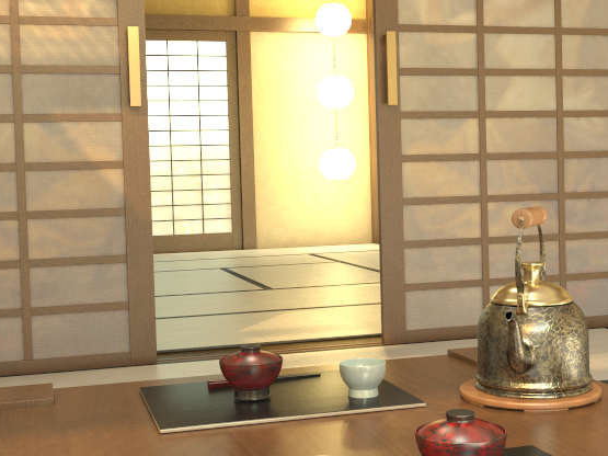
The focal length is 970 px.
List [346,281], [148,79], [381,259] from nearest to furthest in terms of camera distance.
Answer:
[381,259], [346,281], [148,79]

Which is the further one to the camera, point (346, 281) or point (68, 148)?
point (346, 281)

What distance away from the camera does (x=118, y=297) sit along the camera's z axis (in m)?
3.76

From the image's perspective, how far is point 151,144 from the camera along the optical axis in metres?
9.75

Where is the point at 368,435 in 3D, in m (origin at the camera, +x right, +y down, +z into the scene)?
(0.09, 0.28, 1.32)

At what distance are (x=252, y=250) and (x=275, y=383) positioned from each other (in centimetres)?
812

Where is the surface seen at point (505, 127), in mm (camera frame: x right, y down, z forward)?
(870, -432, 4158)

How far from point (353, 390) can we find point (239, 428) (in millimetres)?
217

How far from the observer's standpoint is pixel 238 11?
985cm

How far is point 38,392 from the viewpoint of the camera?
1.62 metres

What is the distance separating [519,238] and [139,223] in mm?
2512

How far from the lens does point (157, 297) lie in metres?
5.95

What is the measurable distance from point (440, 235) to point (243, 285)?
2602 mm

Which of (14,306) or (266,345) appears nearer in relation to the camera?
(14,306)

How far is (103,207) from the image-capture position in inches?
147

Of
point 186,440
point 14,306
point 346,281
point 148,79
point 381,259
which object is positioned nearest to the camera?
point 186,440

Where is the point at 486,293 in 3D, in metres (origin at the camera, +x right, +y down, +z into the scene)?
(0.79, 0.28, 4.16)

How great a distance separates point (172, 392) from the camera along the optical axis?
160 cm

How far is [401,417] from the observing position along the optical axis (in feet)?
4.63

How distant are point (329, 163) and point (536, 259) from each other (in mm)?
5420

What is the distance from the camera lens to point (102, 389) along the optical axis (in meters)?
1.68

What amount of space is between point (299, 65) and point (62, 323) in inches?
266
